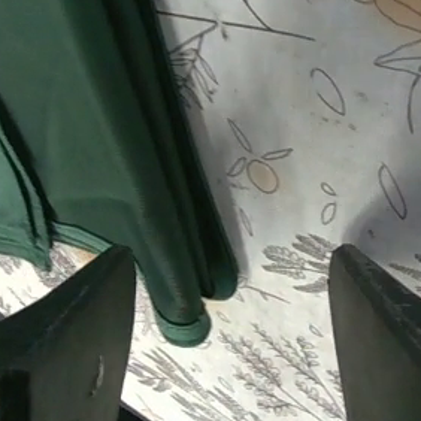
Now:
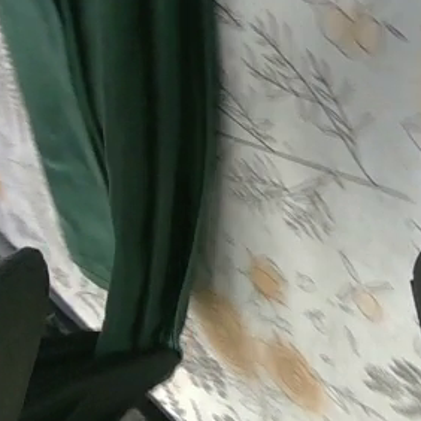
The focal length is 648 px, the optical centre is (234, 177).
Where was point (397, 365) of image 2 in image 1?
[300, 239]
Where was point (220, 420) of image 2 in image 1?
hidden
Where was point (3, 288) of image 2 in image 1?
on the gripper
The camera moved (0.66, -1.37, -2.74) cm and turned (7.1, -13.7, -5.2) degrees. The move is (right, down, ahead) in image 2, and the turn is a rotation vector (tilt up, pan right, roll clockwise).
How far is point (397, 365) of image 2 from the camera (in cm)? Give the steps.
Same point in image 1: (300, 239)
Lens distortion: small
With the camera's turn undone = (300, 239) rotated by (-7.1, 13.7, 5.2) degrees = (456, 341)
Shift in x = 456 − 397 = 59 px
Pixels from centre = 456 − 234 = 222 px
Depth = (focal length × move right − pixels from centre × move ahead) / shift = (648 × 0.66 − 222 × (-2.74)) / 59 = (427.68 − (-608.28)) / 59 = 1035.96 / 59 = 17.6 cm
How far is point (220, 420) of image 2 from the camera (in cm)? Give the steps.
Same point in image 1: hidden, so can't triangulate
Depth ≈ 30.6 cm
